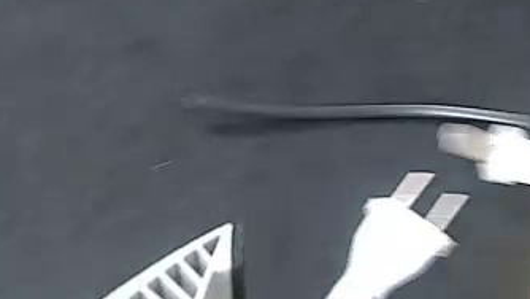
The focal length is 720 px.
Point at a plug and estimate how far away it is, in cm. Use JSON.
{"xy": [395, 244], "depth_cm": 21.1}
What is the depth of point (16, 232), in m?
0.243
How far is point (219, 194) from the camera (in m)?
0.237
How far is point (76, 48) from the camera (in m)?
0.269
